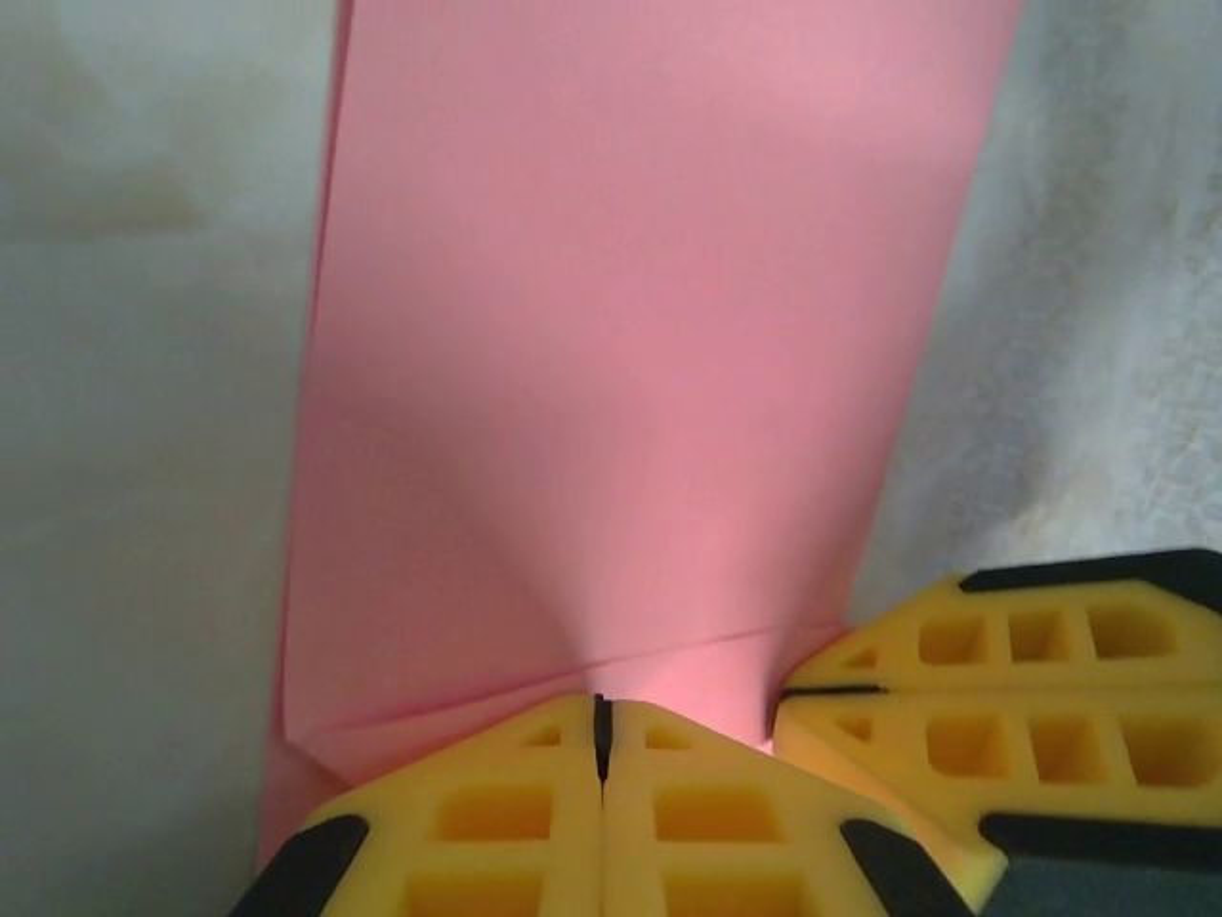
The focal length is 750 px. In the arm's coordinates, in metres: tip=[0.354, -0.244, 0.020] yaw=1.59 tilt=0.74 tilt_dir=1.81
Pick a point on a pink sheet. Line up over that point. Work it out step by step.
Pink sheet: at (638, 237)
Where the gripper would land: (579, 720)
Offset right in the image ≈ 0.007 m
Offset up in the image ≈ 0.060 m
Image right, in the arm's axes = (cos(yaw), sin(yaw)) = (cos(1.59), sin(1.59)) = (-0.019, 1.000)
Image up, in the arm's axes = (-sin(yaw), cos(yaw)) = (-1.000, -0.019)
Move = offset right · image right + offset up · image up = 0.007 · (-0.019, 1.000) + 0.060 · (-1.000, -0.019) = (-0.060, 0.006) m
Goal = tip + move = (0.354, -0.244) + (-0.060, 0.006) = (0.294, -0.238) m
Length of the move = √((-0.060)² + 0.006²) = 0.060 m
Lined up already (within 0.02 m)? 0.060 ≥ 0.02, so no
